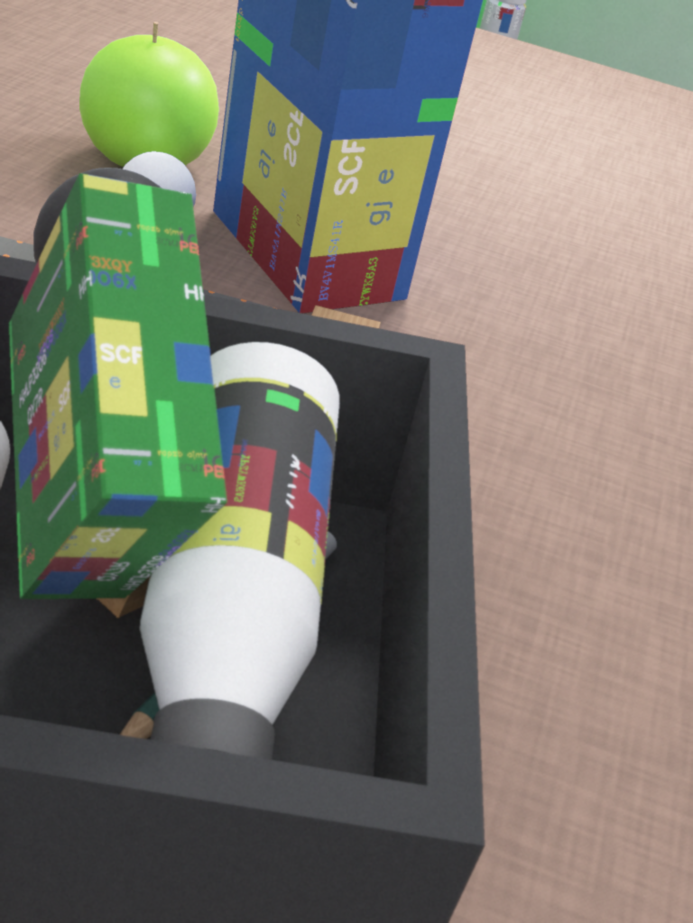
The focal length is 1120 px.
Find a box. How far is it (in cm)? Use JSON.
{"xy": [113, 394], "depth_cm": 25.2}
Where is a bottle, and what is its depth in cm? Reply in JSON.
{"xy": [248, 559], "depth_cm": 28.3}
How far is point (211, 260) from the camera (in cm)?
56.1
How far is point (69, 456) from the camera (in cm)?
26.6
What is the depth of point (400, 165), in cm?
50.8
